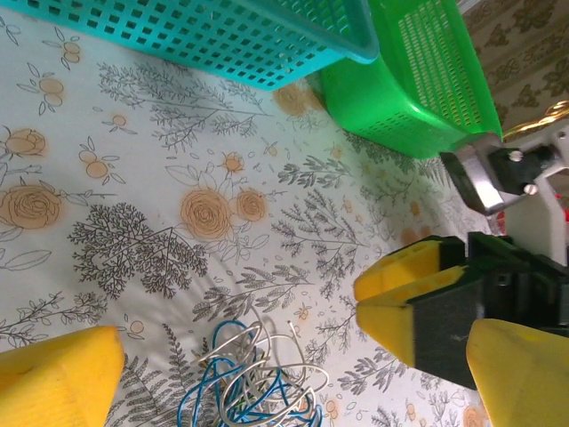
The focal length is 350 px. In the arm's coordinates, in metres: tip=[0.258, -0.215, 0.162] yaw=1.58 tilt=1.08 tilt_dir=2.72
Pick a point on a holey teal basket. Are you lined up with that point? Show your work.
Holey teal basket: pixel (260, 44)
Where the gripper would land, going straight down: (138, 369)
Offset right in the image ≈ 0.028 m
Offset up in the image ≈ 0.221 m
Image right, in the arm's axes = (cos(yaw), sin(yaw)) = (cos(1.58), sin(1.58)) = (-0.009, 1.000)
Image up, in the arm's axes = (-sin(yaw), cos(yaw)) = (-1.000, -0.009)
Move = offset right * image right + offset up * image up = 0.028 * (-0.009, 1.000) + 0.221 * (-1.000, -0.009) = (-0.221, 0.026) m
New position = tip + move = (0.258, -0.215) + (-0.221, 0.026) = (0.037, -0.189) m
Length of the move = sqrt((-0.221)^2 + 0.026^2) = 0.223 m
Lined up (within 0.02 m)? 0.223 >= 0.02, so no
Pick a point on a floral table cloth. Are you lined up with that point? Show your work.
Floral table cloth: pixel (176, 199)
Where the gripper would land, going straight down: (138, 369)
Offset right in the image ≈ 0.005 m
Offset up in the image ≈ 0.111 m
Image right, in the arm's axes = (cos(yaw), sin(yaw)) = (cos(1.58), sin(1.58)) = (-0.009, 1.000)
Image up, in the arm's axes = (-sin(yaw), cos(yaw)) = (-1.000, -0.009)
Move = offset right * image right + offset up * image up = 0.005 * (-0.009, 1.000) + 0.111 * (-1.000, -0.009) = (-0.111, 0.004) m
New position = tip + move = (0.258, -0.215) + (-0.111, 0.004) = (0.147, -0.211) m
Length of the move = sqrt((-0.111)^2 + 0.004^2) = 0.111 m
Lined up (within 0.02 m)? 0.111 >= 0.02, so no
